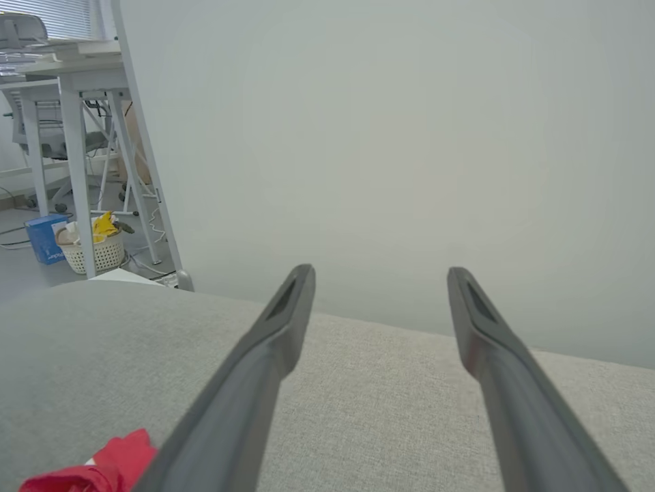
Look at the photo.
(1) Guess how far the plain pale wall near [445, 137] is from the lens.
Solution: 499 millimeters
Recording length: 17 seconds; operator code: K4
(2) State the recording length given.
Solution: 17 seconds
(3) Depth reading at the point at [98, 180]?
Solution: 3072 millimeters
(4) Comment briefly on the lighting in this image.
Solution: Soft, even indoor light
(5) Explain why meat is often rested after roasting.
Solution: Resting lets the juices settle and redistribute so that less is lost when the meat is cut.
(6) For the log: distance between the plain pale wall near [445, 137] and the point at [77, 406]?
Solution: 555 millimeters
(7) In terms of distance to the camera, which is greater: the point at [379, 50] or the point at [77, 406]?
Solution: the point at [379, 50]
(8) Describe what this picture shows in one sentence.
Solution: Two grey gripper fingers reach over a grey fabric-like surface in front of a plain pale panel, with red cloth at the lower left and white-legged tables, a basket and a blue box in the background.
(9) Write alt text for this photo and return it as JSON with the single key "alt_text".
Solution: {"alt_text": "Gripper's-eye view of a grey textured surface and a pale panel, with office furniture visible to the left"}
